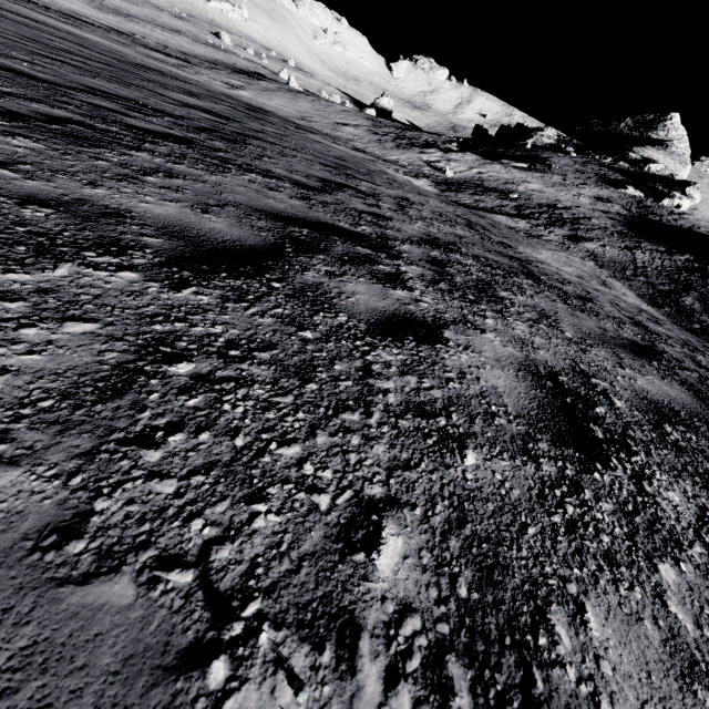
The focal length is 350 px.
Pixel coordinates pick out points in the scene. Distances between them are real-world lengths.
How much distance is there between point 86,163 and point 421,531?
11.0ft

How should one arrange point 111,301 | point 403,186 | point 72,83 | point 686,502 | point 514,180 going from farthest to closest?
point 514,180
point 403,186
point 72,83
point 686,502
point 111,301

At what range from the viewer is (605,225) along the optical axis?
72.0 feet

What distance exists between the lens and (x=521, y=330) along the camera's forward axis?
3.10 metres

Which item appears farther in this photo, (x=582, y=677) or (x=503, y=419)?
(x=503, y=419)

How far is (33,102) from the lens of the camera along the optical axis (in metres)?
3.73

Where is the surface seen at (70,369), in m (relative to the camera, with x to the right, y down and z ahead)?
(-0.82, 0.04, 1.03)

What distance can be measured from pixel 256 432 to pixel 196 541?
358 millimetres

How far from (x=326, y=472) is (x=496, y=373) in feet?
4.70

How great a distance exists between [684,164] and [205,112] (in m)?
61.7

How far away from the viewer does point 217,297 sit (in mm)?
1683

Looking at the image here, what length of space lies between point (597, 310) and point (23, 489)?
6.98 m

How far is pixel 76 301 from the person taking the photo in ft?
4.23

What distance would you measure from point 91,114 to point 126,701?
5.82 meters

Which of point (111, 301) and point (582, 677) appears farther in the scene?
point (111, 301)

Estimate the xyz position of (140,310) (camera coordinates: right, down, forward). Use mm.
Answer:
(-835, -170, 1381)

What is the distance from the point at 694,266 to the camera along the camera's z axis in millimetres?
18594

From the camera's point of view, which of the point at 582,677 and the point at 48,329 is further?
the point at 48,329

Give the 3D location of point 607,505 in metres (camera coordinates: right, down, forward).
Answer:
(1.01, 0.60, 1.41)

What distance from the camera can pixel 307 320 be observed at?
5.95ft

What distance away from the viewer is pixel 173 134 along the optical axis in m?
5.24

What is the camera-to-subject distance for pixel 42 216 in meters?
1.73

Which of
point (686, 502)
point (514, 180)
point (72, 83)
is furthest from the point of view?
point (514, 180)
